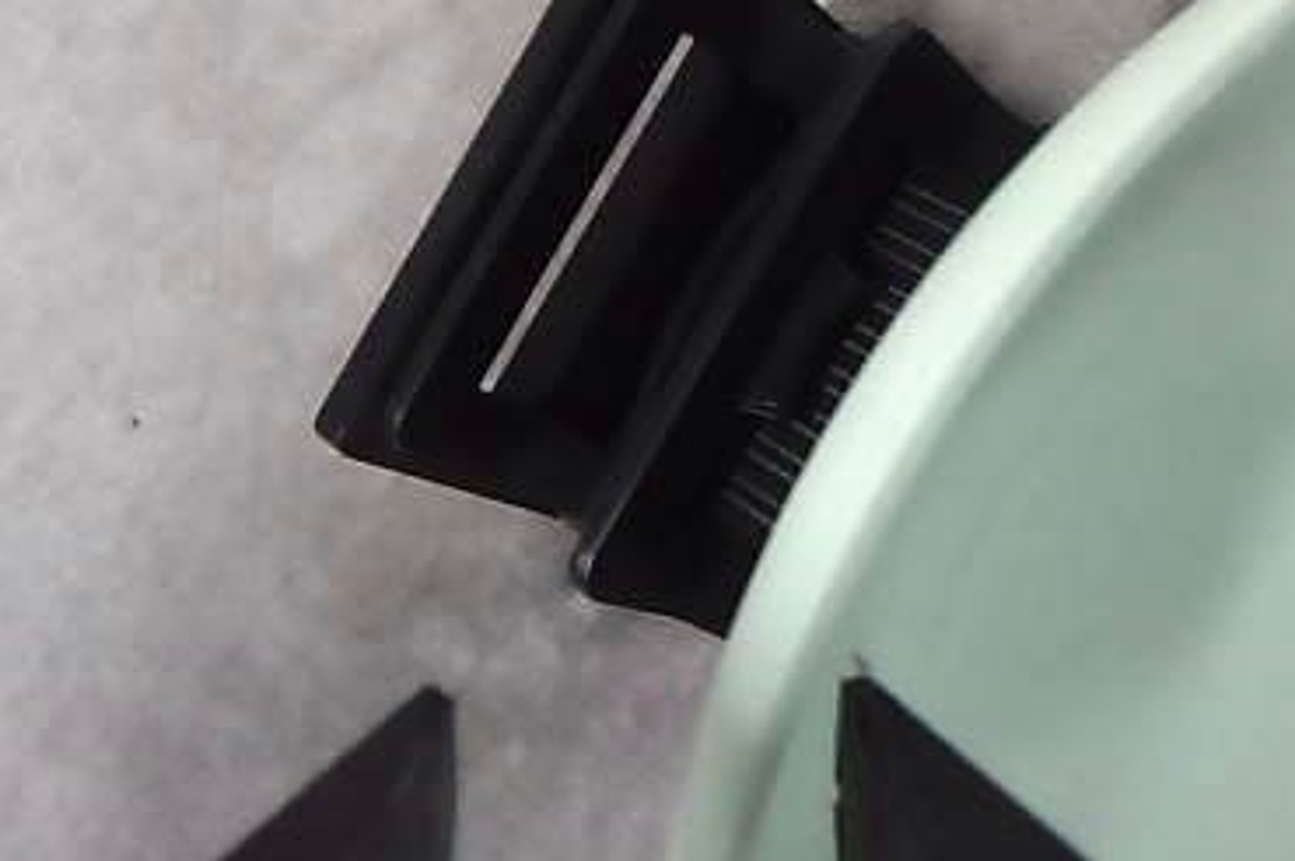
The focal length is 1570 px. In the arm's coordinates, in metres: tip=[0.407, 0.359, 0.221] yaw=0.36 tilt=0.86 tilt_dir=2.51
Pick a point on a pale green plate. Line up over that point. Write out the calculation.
Pale green plate: at (1265, 495)
Going straight down, the gripper lands at: (1199, 822)
Gap right in the picture ≈ 0.037 m
Gap up in the picture ≈ 0.028 m
Picture right, in the arm's axes = (cos(yaw), sin(yaw)) = (cos(0.36), sin(0.36)) = (0.936, 0.352)
Picture up, in the arm's axes = (-sin(yaw), cos(yaw)) = (-0.352, 0.936)
Move = gap right · picture right + gap up · picture up = 0.037 · (0.936, 0.352) + 0.028 · (-0.352, 0.936) = (0.025, 0.039) m
Target = tip + move = (0.407, 0.359) + (0.025, 0.039) = (0.432, 0.398) m
Distance to move = √(0.025² + 0.039²) = 0.046 m
Lined up to begin with (within 0.02 m)? 0.046 ≥ 0.02, so no
